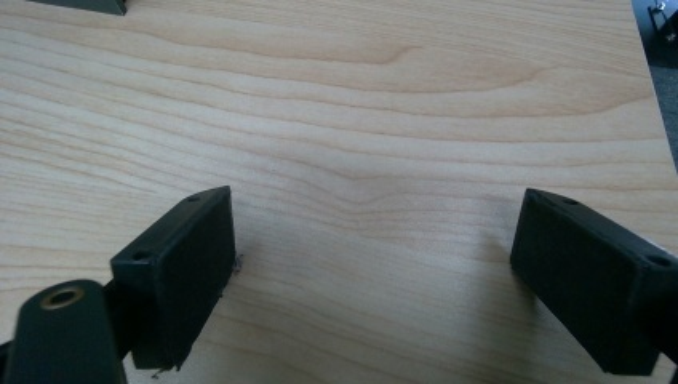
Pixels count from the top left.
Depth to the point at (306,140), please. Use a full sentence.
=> The estimated depth of the point at (306,140) from the camera is 0.122 meters.
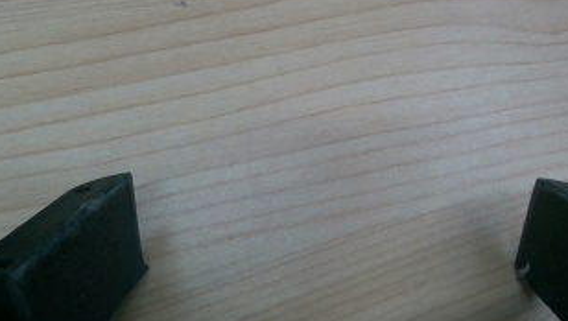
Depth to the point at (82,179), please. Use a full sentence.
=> The estimated depth of the point at (82,179) from the camera is 0.106 meters.
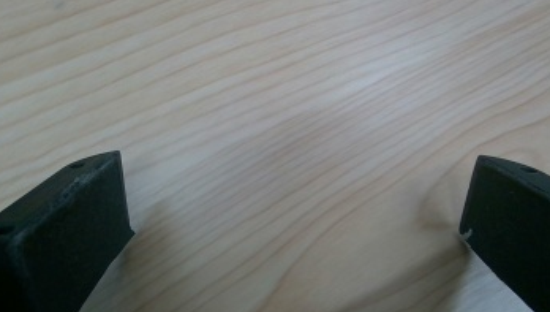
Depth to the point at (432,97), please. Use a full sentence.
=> The estimated depth of the point at (432,97) from the camera is 0.121 meters.
